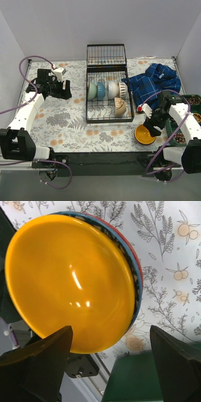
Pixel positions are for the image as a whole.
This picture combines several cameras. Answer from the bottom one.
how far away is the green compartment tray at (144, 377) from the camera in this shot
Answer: Approx. 20.5 centimetres
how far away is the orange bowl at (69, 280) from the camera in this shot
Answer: Approx. 16.7 centimetres
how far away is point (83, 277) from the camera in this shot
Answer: Approx. 16.3 centimetres
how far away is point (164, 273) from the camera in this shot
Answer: Approx. 18.2 centimetres
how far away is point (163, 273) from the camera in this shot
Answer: Approx. 18.2 centimetres
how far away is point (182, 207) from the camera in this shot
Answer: Approx. 14.7 centimetres
